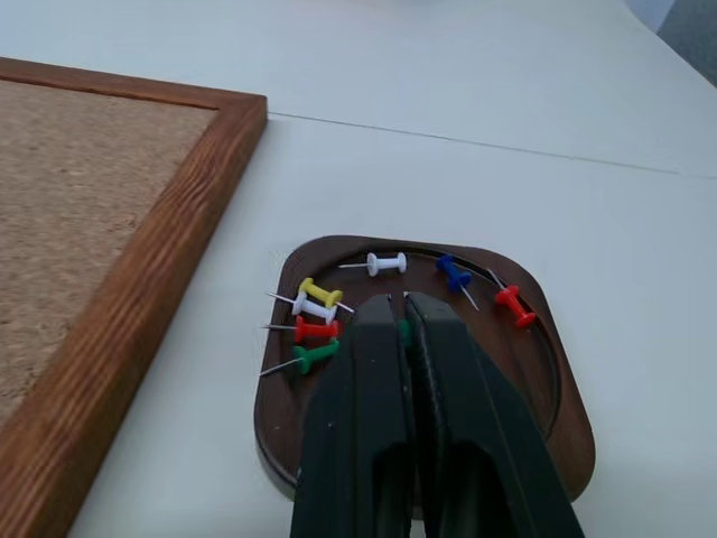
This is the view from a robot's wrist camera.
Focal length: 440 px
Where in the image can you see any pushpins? (317, 294)
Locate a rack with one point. no rack in view
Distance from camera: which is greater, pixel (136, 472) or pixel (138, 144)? pixel (138, 144)
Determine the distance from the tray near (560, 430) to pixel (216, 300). 0.117 meters
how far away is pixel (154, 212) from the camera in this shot 0.161 meters
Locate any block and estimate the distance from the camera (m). no block visible
